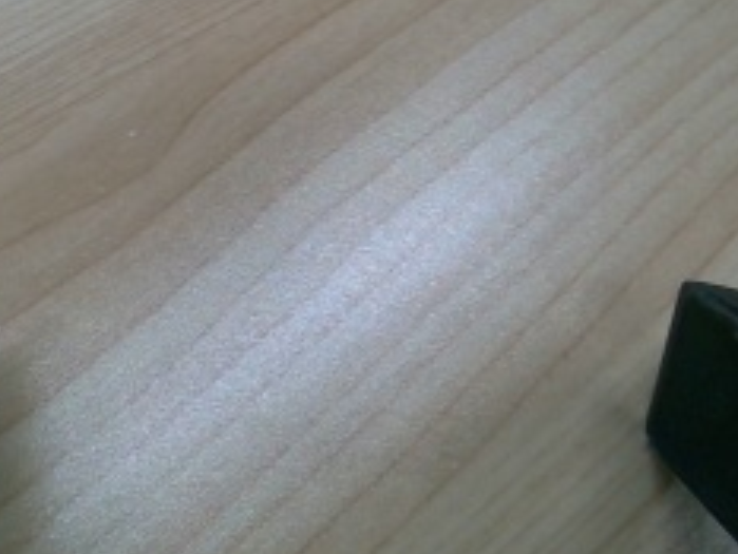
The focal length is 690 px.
Q: Need depth of the spot at x=603, y=311 from the camera. Give it in inches.
A: 4.3 in
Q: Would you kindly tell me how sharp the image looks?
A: Rather soft and grainy.
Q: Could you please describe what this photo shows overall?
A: The photo is a close-up of a light wood-grain surface, with grain lines running diagonally across it. A pale sheen of reflected light crosses the middle. A dark, angular object is partly visible at the right edge.
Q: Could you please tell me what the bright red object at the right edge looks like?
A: The object at the right edge is actually black or very dark, with an angular shape.
Q: When you look at this picture and think about how far things are from the camera, which would you say is nearer, the spot at x=410, y=58 or the spot at x=311, y=337?
A: The spot at x=311, y=337
Q: Estimate the distance from the camera to the table @ x=264, y=144. Give it in inches.
A: 4.5 in
